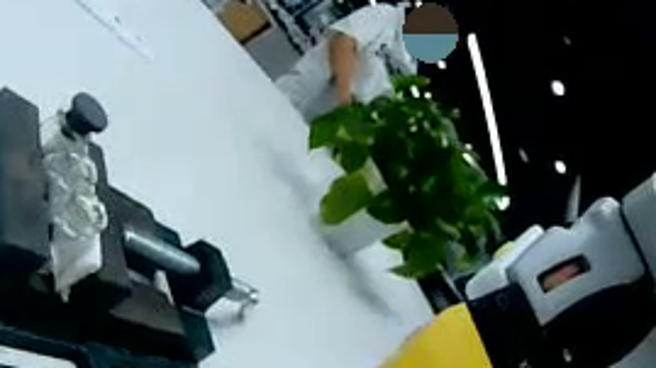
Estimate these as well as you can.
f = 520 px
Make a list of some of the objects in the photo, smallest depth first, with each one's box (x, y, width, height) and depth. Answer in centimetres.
1. clear plastic bottle: [41, 93, 66, 204]; 17.0 cm
2. small black knob: [63, 93, 44, 43]; 18.0 cm
3. green potted plant: [310, 76, 197, 202]; 76.0 cm

